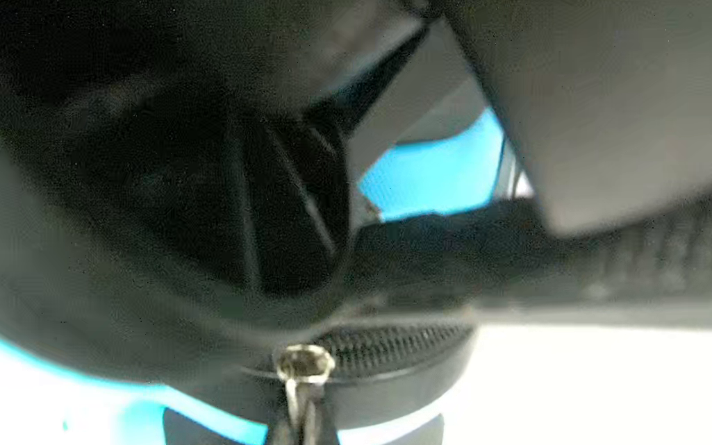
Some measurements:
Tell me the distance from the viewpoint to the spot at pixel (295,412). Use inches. 3.7in.
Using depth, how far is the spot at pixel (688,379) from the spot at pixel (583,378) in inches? 2.4in.
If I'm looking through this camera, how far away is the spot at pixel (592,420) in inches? 10.5in.
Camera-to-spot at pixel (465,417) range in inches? 10.2in.
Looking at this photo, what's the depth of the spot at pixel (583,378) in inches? 11.3in.
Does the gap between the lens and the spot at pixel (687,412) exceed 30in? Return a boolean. False
